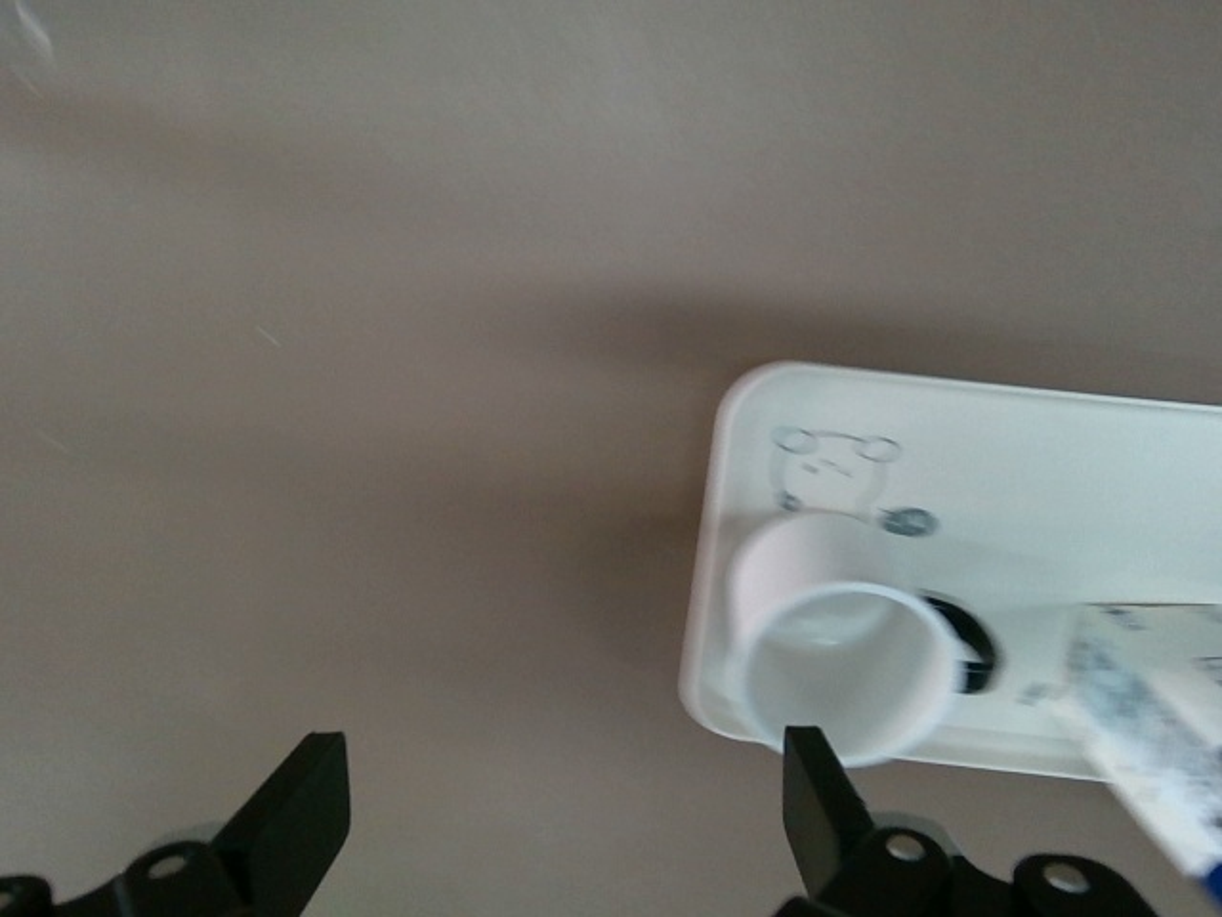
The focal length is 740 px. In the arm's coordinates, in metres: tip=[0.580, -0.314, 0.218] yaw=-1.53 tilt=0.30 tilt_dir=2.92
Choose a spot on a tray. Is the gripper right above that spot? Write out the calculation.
Tray: at (1070, 461)
Spot straight below the gripper: (631, 424)
Offset right in the picture ≈ 0.216 m
Offset up in the picture ≈ -0.016 m
Picture right, in the arm's axes = (cos(yaw), sin(yaw)) = (cos(-1.53), sin(-1.53)) = (0.041, -0.999)
Picture up, in the arm's axes = (-sin(yaw), cos(yaw)) = (0.999, 0.041)
Move = offset right × picture right + offset up × picture up = 0.216 × (0.041, -0.999) + (-0.016) × (0.999, 0.041) = (-0.007, -0.216) m
New position = tip + move = (0.580, -0.314) + (-0.007, -0.216) = (0.573, -0.530) m
Distance to move = √((-0.007)² + (-0.216)²) = 0.216 m
Lined up (within 0.02 m)? 0.216 ≥ 0.02, so no
